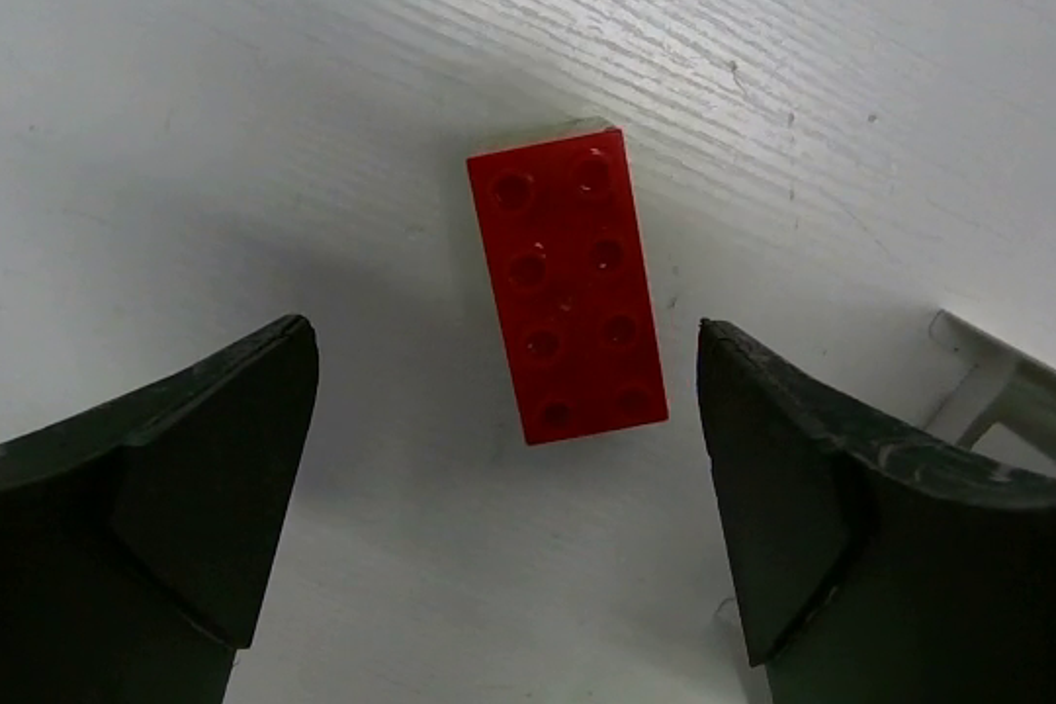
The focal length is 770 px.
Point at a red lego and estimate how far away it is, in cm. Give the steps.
Location: (564, 288)
Opposite edges: (542, 143), (601, 432)
Size in the image = √((601 - 542)² + (432 - 143)²) = 295 px
Physical size ≈ 6.3 cm
Depth = focal length · physical size / size in the image = 770 · 6.3 / 295 = 16.4 cm
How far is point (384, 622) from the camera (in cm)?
21.8
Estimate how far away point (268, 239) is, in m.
0.19
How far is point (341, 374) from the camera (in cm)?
20.1
